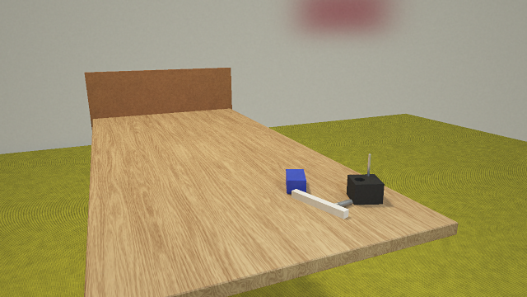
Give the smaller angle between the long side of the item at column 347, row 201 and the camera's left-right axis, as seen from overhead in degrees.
31

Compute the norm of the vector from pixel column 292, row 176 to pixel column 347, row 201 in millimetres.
158

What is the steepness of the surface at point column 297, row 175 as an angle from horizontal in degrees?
0

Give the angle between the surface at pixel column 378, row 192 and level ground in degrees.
90

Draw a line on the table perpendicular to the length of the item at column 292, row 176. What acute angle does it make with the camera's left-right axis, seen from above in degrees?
1

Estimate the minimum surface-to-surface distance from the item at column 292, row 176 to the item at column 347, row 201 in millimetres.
98

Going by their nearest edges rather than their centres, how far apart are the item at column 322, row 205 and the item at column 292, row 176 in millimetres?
8

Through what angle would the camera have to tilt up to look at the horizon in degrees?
16

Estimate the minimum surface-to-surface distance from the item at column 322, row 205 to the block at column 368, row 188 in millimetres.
60

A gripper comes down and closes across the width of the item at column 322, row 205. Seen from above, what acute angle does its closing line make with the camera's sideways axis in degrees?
41

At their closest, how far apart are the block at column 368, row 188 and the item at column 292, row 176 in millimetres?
101

